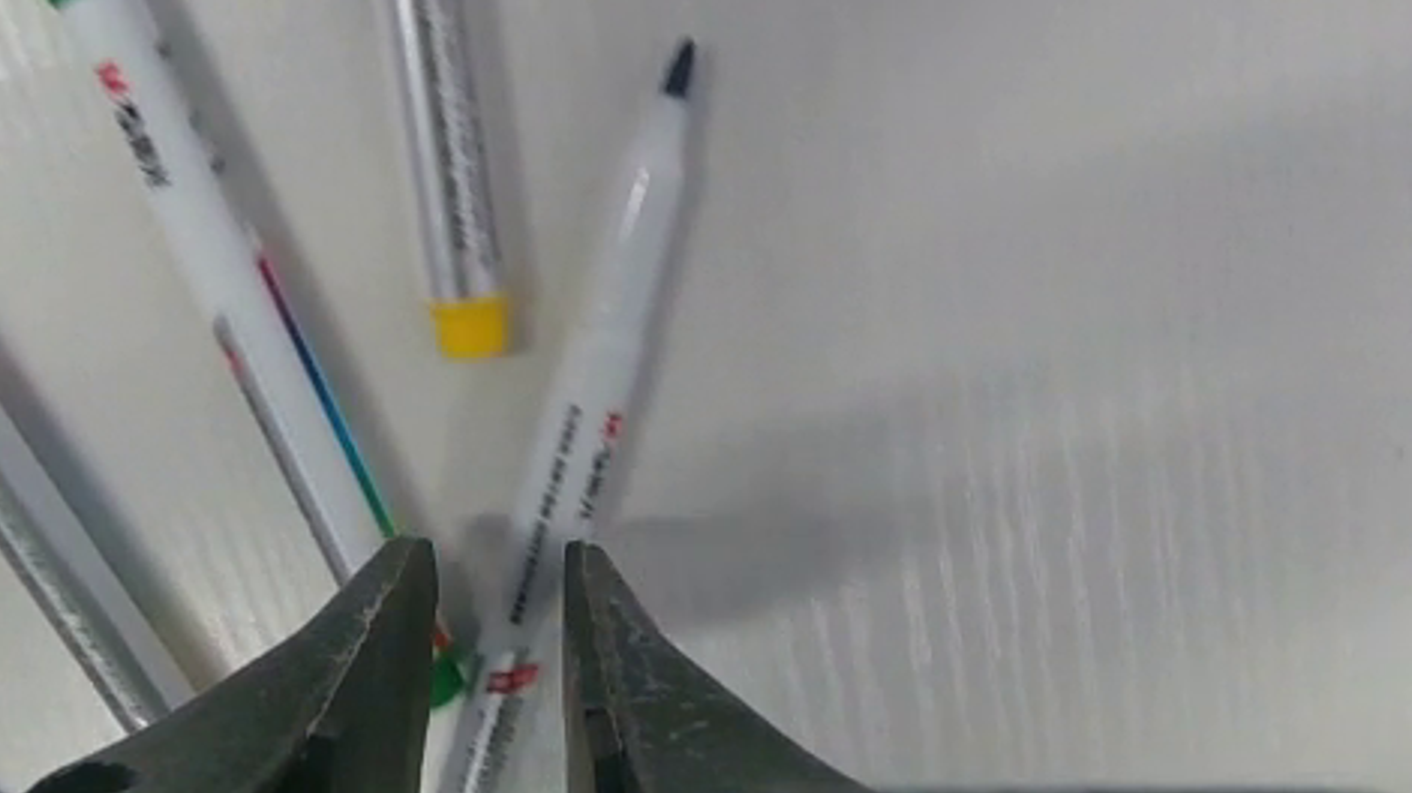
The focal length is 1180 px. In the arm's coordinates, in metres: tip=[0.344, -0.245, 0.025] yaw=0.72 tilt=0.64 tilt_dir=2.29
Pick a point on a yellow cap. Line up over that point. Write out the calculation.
Yellow cap: at (473, 328)
Going straight down, the gripper lands at: (557, 551)
Error right in the picture: about -0.010 m
Error up in the picture: about 0.031 m
Picture right, in the arm's axes = (cos(yaw), sin(yaw)) = (cos(0.72), sin(0.72)) = (0.752, 0.659)
Picture up, in the arm's axes = (-sin(yaw), cos(yaw)) = (-0.659, 0.752)
Move = error right * picture right + error up * picture up = -0.010 * (0.752, 0.659) + 0.031 * (-0.659, 0.752) = (-0.028, 0.017) m
Target = tip + move = (0.344, -0.245) + (-0.028, 0.017) = (0.316, -0.228) m
Distance to move = sqrt((-0.028)^2 + 0.017^2) = 0.033 m
Lined up before the move (within 0.02 m)? 0.033 >= 0.02, so no
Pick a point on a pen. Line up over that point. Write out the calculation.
Pen: at (581, 431)
Going straight down, the gripper lands at: (557, 551)
Error right in the picture: about 0.004 m
Error up in the picture: about 0.017 m
Picture right, in the arm's axes = (cos(yaw), sin(yaw)) = (cos(0.72), sin(0.72)) = (0.752, 0.659)
Picture up, in the arm's axes = (-sin(yaw), cos(yaw)) = (-0.659, 0.752)
Move = error right * picture right + error up * picture up = 0.004 * (0.752, 0.659) + 0.017 * (-0.659, 0.752) = (-0.008, 0.015) m
Target = tip + move = (0.344, -0.245) + (-0.008, 0.015) = (0.336, -0.230) m
Distance to move = sqrt((-0.008)^2 + 0.015^2) = 0.017 m
Lined up before the move (within 0.02 m)? 0.017 < 0.02, so yes
